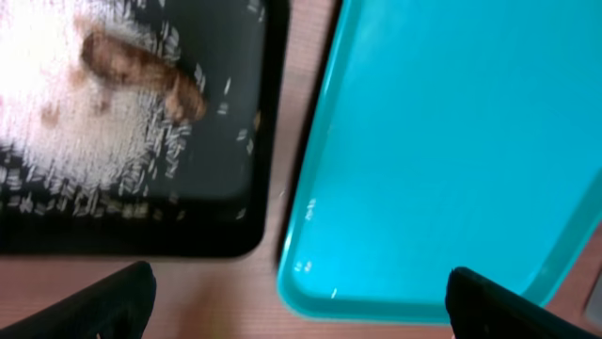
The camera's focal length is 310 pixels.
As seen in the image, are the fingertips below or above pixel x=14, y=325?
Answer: Above.
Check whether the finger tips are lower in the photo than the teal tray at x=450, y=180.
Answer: Yes.
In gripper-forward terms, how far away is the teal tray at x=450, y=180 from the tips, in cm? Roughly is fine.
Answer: 16cm.
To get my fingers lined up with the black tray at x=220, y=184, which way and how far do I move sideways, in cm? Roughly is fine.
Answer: Left 6cm.
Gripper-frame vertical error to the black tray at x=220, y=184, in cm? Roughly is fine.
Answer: Down 4cm.
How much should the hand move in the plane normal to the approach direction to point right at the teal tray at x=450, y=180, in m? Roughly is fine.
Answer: Right 0.13m, down 0.05m.
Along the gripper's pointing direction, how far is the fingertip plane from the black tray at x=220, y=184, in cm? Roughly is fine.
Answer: 13cm.
